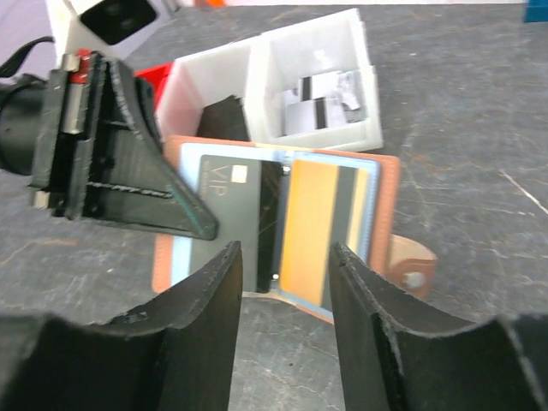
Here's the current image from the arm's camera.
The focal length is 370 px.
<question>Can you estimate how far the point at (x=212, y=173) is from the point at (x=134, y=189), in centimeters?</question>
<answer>Around 4.8 centimeters.</answer>
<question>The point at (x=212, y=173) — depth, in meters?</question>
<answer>That's 0.238 meters.</answer>
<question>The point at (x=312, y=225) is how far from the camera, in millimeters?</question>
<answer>Its depth is about 215 millimeters.</answer>
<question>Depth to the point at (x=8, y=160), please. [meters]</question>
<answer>That's 0.231 meters.</answer>
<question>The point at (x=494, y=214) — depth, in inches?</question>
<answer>It's about 12.2 inches away.</answer>
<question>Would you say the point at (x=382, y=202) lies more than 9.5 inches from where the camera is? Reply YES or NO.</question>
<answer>NO.</answer>
